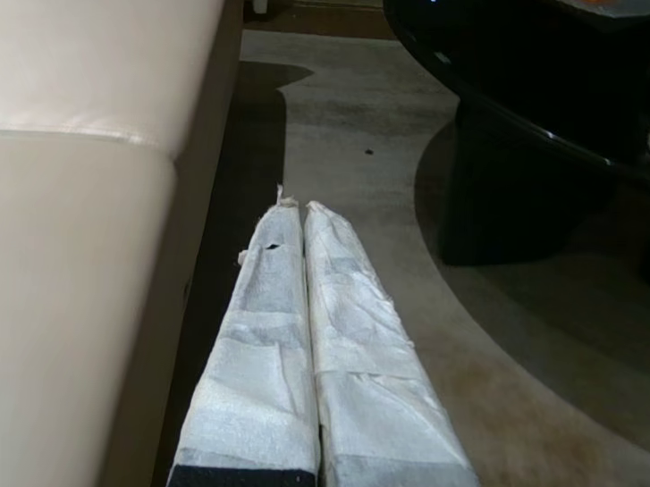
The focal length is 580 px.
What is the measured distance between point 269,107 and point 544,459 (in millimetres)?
963

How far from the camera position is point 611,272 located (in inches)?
44.53

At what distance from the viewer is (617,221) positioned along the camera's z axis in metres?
1.236

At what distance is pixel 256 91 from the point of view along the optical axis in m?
1.470

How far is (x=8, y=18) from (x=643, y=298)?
1.105m

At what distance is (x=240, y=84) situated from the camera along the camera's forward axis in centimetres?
149.2

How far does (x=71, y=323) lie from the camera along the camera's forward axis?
374 mm

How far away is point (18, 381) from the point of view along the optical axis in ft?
1.098

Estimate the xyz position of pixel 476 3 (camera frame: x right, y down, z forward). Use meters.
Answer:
(0.216, -0.349, 0.883)

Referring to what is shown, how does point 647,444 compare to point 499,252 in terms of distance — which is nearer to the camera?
point 647,444

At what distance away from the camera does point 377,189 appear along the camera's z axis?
4.015 feet

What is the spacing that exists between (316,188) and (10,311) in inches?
34.36

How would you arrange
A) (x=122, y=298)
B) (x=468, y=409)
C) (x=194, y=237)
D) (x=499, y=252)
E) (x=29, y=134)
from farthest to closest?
(x=499, y=252), (x=468, y=409), (x=194, y=237), (x=29, y=134), (x=122, y=298)

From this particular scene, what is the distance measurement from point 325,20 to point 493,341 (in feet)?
4.002

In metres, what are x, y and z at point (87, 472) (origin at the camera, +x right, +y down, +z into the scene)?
(-0.135, 0.130, 0.311)

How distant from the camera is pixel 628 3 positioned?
916 mm

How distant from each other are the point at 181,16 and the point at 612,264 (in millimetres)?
885

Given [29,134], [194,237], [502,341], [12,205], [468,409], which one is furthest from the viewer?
[502,341]

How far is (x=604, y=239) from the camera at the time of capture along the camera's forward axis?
1.192m

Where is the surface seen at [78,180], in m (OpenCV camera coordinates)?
(-0.219, -0.056, 0.491)

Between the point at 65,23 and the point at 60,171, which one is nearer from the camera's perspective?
the point at 60,171

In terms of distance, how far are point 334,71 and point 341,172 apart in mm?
442

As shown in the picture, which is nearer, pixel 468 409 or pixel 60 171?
pixel 60 171
